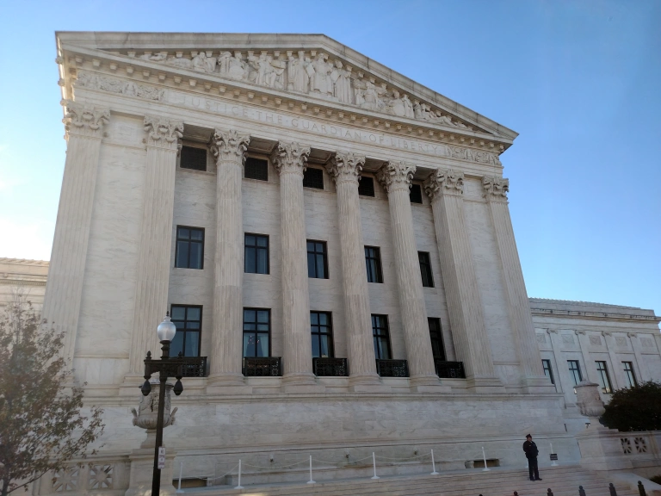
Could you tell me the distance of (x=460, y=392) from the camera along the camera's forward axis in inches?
981

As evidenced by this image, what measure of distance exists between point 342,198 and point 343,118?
15.6 feet

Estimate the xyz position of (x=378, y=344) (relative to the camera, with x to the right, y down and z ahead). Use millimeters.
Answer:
(2441, 4904, 26250)

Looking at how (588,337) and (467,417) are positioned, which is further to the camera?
(588,337)

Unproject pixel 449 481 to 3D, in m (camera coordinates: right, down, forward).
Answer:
(4.05, 7.94, 17.45)

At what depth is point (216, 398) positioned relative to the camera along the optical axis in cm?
2017

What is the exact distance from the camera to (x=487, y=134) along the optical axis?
32.2m

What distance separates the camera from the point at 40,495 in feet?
43.0

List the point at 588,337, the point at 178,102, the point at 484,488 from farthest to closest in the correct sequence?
the point at 588,337 > the point at 178,102 > the point at 484,488

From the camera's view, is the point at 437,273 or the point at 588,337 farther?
the point at 588,337

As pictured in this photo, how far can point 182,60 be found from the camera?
25891 mm

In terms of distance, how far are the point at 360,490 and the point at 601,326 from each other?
1646 inches

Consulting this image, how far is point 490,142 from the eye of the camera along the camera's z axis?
32312mm

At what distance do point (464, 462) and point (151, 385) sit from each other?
14.7 metres

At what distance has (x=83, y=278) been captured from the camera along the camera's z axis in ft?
68.0

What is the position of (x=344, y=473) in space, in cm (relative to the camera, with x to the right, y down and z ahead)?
(52, 817, 1864)

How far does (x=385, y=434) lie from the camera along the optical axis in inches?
874

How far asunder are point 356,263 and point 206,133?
393 inches

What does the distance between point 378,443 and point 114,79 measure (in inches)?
809

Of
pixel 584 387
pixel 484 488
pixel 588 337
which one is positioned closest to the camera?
pixel 484 488

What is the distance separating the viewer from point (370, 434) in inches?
864

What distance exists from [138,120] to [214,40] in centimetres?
603

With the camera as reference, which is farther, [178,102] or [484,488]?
[178,102]
